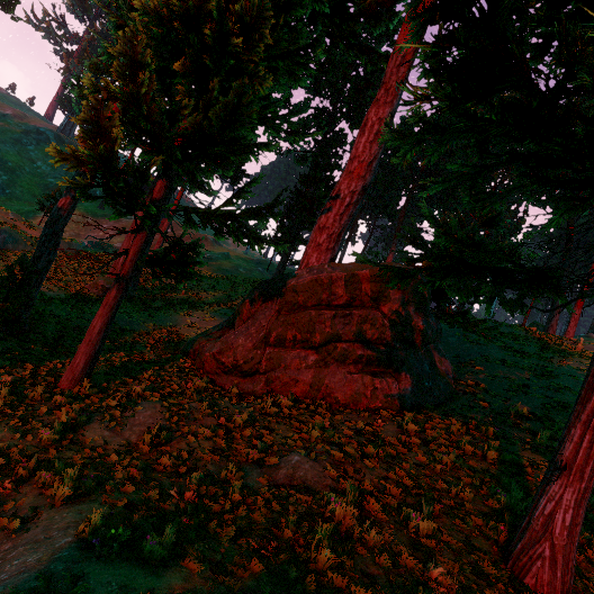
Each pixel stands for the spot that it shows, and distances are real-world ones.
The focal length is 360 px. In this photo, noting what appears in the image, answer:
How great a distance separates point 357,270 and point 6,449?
1075cm

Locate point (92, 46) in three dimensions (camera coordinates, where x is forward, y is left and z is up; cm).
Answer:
(7237, 4199, 5162)

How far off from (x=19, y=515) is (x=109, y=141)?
27.3ft

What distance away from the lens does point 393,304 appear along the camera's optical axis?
13.0 metres

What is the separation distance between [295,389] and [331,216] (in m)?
7.62

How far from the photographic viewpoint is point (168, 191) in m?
12.1

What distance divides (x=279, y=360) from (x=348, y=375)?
2485mm

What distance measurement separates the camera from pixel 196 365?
50.4ft

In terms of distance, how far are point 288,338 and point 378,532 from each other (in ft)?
25.2

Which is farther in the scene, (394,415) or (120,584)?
(394,415)

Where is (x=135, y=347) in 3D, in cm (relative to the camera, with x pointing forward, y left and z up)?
(1711, 761, -233)

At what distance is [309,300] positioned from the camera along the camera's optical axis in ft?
42.5

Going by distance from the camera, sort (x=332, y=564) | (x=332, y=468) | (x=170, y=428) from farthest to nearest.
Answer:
(x=170, y=428), (x=332, y=468), (x=332, y=564)

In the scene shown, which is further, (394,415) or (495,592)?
(394,415)

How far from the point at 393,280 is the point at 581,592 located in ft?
20.2

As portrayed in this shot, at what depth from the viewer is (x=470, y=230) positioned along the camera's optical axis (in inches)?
597

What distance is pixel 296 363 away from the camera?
12805 millimetres

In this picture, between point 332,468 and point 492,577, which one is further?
point 332,468

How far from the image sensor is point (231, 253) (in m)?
54.0

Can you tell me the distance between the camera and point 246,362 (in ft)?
44.0

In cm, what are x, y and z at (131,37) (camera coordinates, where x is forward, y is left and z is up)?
(874, 412, 646)

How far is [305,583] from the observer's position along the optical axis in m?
4.45

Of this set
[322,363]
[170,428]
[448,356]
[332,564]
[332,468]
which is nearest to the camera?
[332,564]
